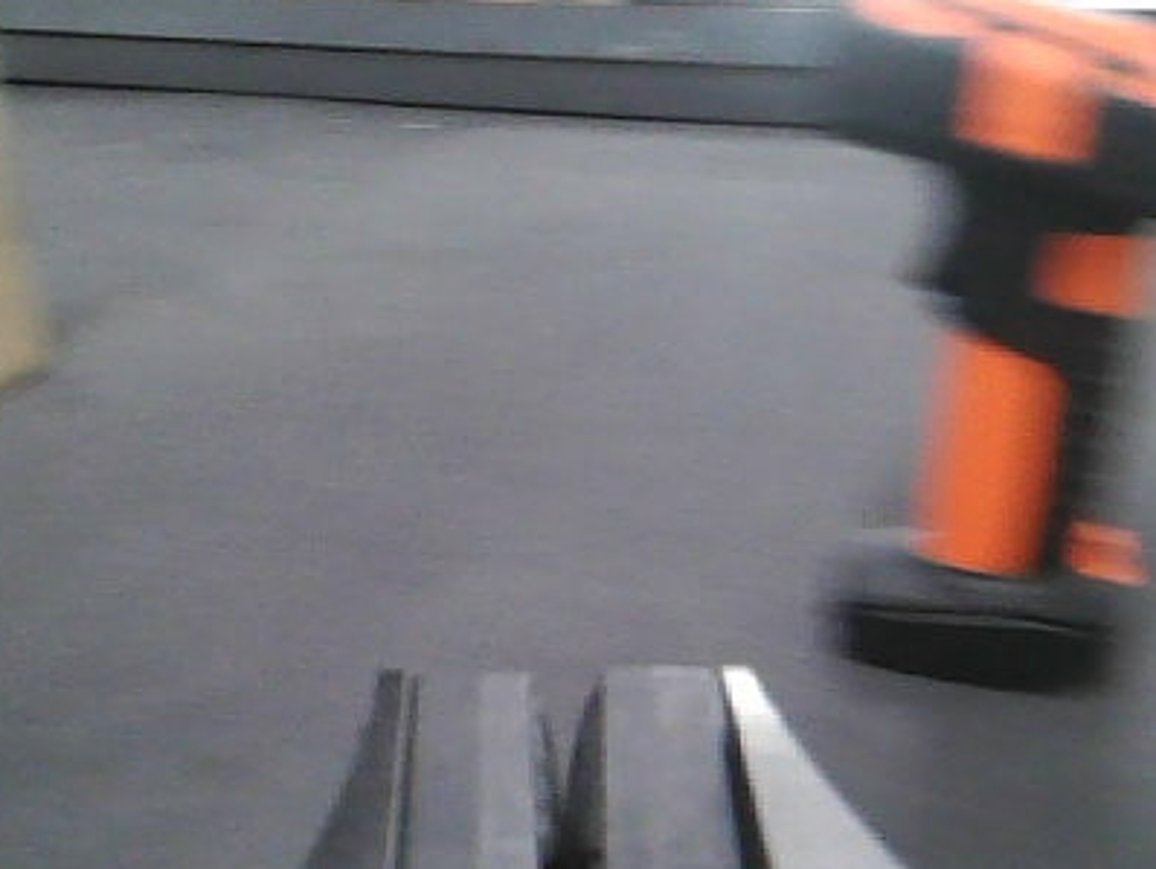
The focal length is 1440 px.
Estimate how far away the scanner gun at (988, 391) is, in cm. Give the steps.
Physical size ≈ 17.0 cm
Edges: (931, 679), (1066, 0)
Size in the image = √((1066 − 931)² + (679 − 0)²) = 692 px
Depth = focal length × physical size / size in the image = 1440 × 17.0 / 692 = 35.4 cm
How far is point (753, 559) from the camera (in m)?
0.433
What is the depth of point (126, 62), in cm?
103.1
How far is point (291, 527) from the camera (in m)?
0.454
